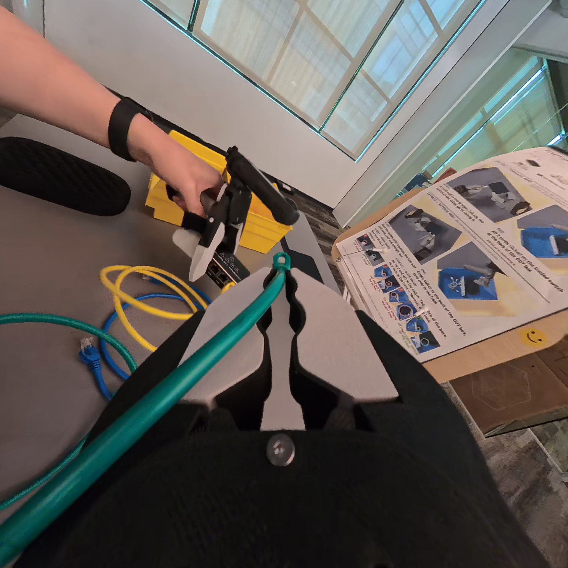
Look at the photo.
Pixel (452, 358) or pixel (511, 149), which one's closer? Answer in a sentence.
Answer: Pixel (452, 358) is in front.
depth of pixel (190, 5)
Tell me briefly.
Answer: About 1.92 metres from the camera.
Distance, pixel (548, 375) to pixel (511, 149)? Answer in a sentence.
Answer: It's about 3.86 metres.
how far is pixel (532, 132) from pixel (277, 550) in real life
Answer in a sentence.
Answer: The distance is about 5.78 metres.
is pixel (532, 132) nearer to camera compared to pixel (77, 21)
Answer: nope
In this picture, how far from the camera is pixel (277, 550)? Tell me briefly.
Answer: 0.04 metres.
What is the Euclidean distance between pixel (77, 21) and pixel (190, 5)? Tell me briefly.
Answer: approx 0.86 metres
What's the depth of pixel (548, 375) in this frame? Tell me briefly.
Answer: Close to 1.82 metres.
